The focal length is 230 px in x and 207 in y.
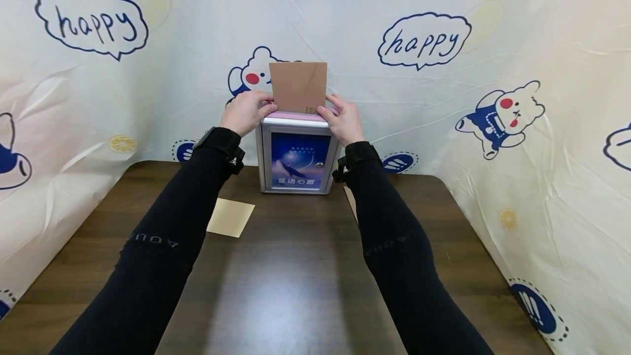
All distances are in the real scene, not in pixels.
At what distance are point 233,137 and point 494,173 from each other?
2.131 ft

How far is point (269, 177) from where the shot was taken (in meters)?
0.622

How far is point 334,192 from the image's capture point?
2.403 feet

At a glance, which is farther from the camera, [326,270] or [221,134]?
[326,270]

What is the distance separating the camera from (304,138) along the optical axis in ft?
1.699

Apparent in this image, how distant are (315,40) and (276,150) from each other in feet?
0.882

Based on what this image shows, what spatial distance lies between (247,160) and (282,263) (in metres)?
0.385

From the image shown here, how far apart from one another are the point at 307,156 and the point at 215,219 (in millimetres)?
292

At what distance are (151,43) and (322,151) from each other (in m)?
0.412

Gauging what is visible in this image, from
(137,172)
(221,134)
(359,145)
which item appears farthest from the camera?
(137,172)

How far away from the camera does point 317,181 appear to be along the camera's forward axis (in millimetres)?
650

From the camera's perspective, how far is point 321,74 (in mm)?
457

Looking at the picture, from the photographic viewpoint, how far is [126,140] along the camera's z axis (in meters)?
0.595

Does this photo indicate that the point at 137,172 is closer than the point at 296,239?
No

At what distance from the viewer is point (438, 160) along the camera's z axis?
2.627ft

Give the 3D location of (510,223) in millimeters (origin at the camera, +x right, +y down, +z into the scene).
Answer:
(444, 120, 531)

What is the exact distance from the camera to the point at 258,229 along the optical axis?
58.5cm

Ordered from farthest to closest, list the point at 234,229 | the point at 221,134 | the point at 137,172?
1. the point at 137,172
2. the point at 234,229
3. the point at 221,134

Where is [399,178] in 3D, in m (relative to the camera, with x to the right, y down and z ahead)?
(0.300, 0.007, 0.840)

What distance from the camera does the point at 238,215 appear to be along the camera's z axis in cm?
60.5

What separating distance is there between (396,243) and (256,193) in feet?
1.595

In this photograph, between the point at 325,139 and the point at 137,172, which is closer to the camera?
the point at 325,139

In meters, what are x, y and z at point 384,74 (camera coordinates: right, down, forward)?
(0.151, -0.258, 0.519)
